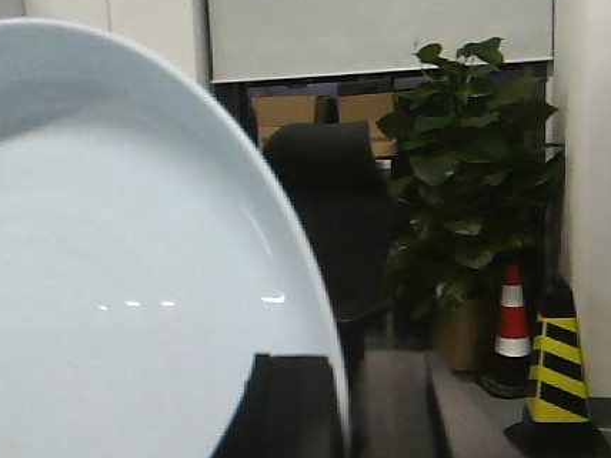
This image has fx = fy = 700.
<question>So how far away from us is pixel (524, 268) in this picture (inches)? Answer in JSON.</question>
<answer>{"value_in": 108.3}</answer>
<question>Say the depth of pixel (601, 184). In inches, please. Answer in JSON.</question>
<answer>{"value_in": 90.8}</answer>
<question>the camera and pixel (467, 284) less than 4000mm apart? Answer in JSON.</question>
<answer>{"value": true}</answer>
